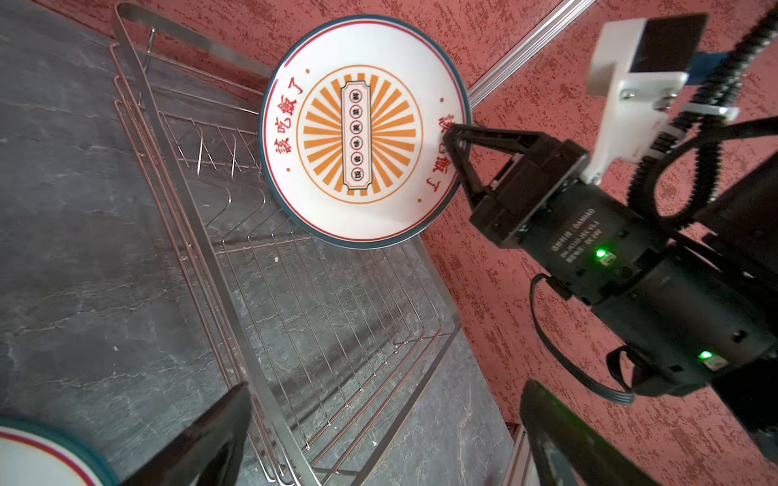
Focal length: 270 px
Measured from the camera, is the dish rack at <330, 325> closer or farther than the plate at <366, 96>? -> Farther.
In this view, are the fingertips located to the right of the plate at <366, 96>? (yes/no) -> Yes.
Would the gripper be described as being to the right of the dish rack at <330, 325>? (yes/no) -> Yes.
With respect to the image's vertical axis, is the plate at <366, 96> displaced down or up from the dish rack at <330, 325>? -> Up.
